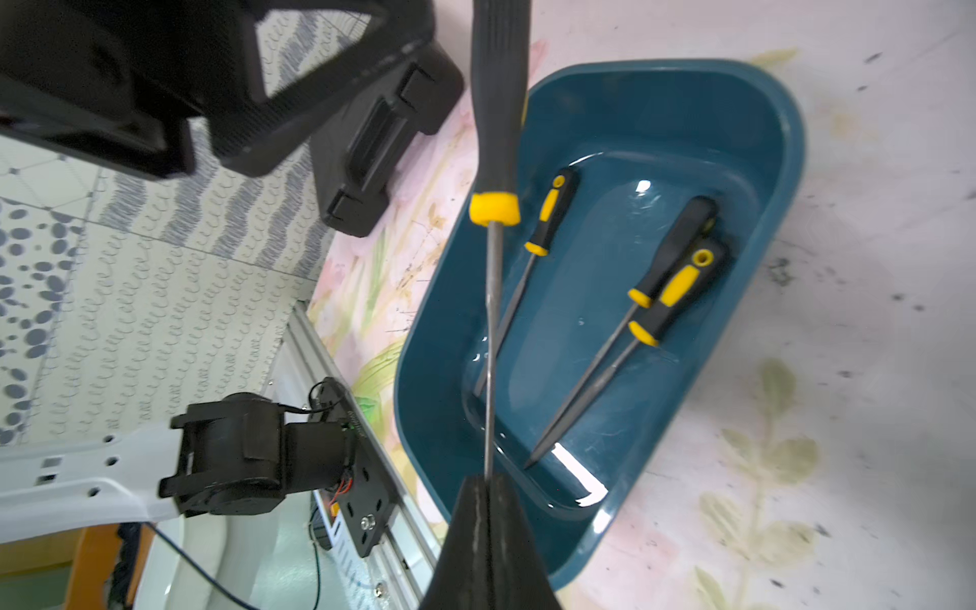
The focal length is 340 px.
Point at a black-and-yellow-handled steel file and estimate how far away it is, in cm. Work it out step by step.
Position in the image: (696, 270)
Opposite edges: (557, 441), (719, 241)
Span in pixels = sqrt((719 - 557)^2 + (441 - 241)^2) = 257 px
True span: about 14.3 cm
Depth = focal length * true span / span in pixels = 340 * 14.3 / 257 = 18.9 cm
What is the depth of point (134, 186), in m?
0.425
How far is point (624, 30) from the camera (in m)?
0.257
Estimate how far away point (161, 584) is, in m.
0.566
